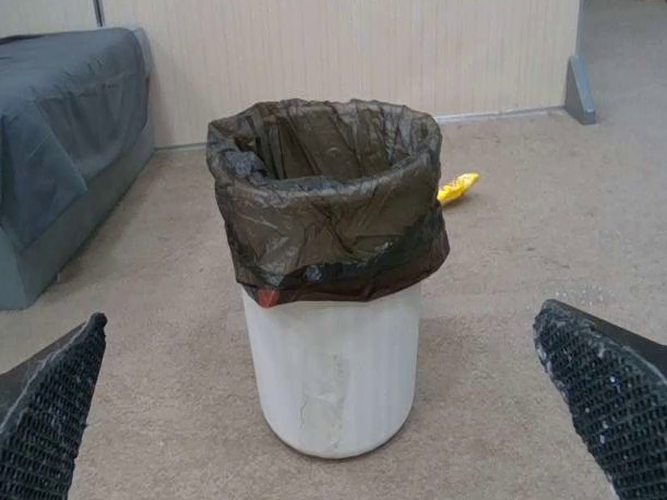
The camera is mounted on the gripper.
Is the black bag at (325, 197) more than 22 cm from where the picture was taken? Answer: Yes.
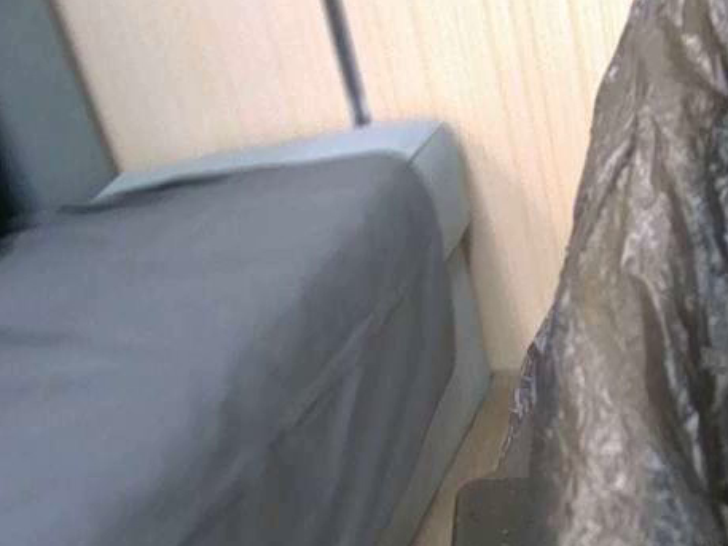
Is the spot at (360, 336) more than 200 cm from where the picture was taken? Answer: No.
